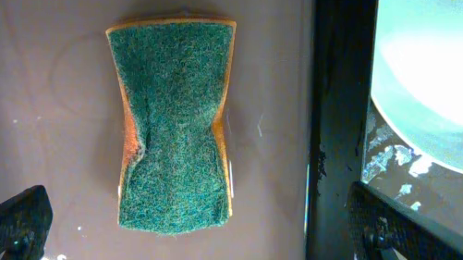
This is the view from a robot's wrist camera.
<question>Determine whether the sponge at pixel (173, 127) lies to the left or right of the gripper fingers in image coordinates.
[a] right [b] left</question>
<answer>b</answer>
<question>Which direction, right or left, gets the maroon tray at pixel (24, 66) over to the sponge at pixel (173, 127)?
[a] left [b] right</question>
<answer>b</answer>
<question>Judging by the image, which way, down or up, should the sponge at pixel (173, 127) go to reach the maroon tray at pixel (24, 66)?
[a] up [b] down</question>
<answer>a</answer>
